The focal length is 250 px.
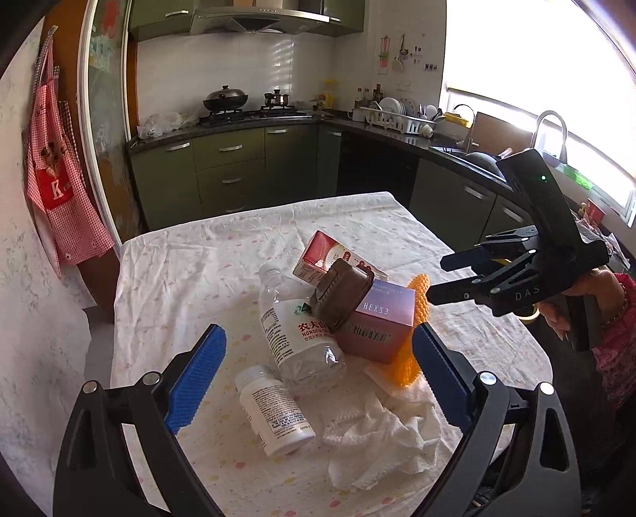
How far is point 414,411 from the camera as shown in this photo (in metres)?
0.197

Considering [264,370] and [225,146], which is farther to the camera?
[225,146]

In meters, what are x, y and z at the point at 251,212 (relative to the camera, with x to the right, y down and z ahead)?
(-0.124, -0.096, 0.461)

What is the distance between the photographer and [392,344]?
22.8 cm

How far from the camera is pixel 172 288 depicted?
0.325m

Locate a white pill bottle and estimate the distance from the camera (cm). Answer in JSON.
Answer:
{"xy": [274, 414], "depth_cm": 16.9}

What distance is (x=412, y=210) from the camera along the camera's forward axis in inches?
43.19

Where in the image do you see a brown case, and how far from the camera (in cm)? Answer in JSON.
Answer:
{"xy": [342, 294], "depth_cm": 21.2}

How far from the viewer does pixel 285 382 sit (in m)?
0.204

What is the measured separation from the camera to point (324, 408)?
8.45 inches

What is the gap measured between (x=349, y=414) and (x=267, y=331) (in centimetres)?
11.6

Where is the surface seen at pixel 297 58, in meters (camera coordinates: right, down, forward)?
(-0.153, -1.740, 1.549)

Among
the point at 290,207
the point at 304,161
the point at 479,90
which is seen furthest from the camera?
the point at 304,161

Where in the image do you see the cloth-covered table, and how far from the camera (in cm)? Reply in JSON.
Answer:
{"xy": [191, 278], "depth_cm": 34.4}

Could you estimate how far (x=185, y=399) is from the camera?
0.068 metres

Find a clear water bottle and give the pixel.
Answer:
(296, 338)

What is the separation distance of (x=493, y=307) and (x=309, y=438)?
0.176 meters

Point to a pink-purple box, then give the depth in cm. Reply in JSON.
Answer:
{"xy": [378, 322], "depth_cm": 21.7}

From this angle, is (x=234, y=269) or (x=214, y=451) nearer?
(x=214, y=451)

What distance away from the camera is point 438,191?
36.64 inches

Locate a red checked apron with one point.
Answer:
(60,191)

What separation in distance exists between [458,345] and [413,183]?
94.2 centimetres

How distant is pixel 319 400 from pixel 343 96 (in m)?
2.230
